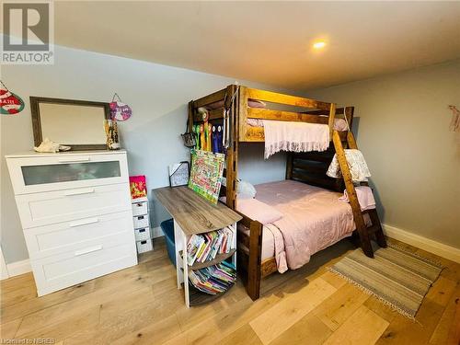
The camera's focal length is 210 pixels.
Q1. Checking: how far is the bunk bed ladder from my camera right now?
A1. Roughly 2.28 meters from the viewpoint.

